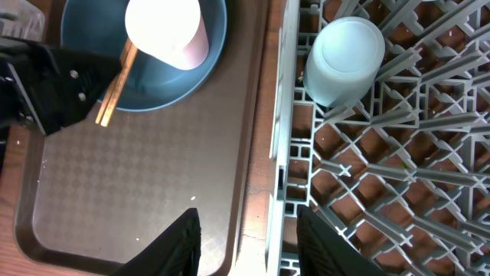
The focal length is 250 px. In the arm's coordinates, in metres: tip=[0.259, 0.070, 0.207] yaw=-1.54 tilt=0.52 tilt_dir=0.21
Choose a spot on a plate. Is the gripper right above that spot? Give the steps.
Plate: at (161, 84)
Spot straight below the gripper: (261, 179)
Error right in the picture ≈ -0.130 m
Error up in the picture ≈ 0.123 m
Picture right, in the arm's axes = (cos(yaw), sin(yaw)) = (cos(-1.54), sin(-1.54)) = (0.031, -1.000)
Picture up, in the arm's axes = (-sin(yaw), cos(yaw)) = (1.000, 0.031)
Move = error right × picture right + error up × picture up = -0.130 × (0.031, -1.000) + 0.123 × (1.000, 0.031) = (0.119, 0.134) m
Target = tip + move = (0.259, 0.070) + (0.119, 0.134) = (0.378, 0.204) m
Distance to move = √(0.119² + 0.134²) = 0.179 m
Lined up (within 0.02 m)? 0.179 ≥ 0.02, so no
